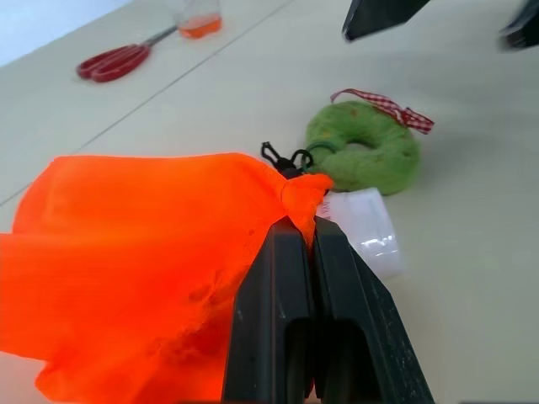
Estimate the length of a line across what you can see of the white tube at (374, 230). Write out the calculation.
Real span ≈ 3.4 cm
Opposite edges: (338, 193), (400, 256)
Span in the image = sqrt((400 - 338)^2 + (256 - 193)^2) = 88 px
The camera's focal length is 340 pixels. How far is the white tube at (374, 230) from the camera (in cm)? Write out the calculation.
Distance = focal length * real span / span in the image = 340 * 3.4 / 88 = 13.1 cm
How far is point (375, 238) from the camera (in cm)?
12.4
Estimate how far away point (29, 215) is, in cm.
18.9
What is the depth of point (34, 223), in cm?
18.2
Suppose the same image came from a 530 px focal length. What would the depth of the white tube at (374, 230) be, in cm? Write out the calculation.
Distance = focal length * real span / span in the image = 530 * 3.4 / 88 = 20.5 cm
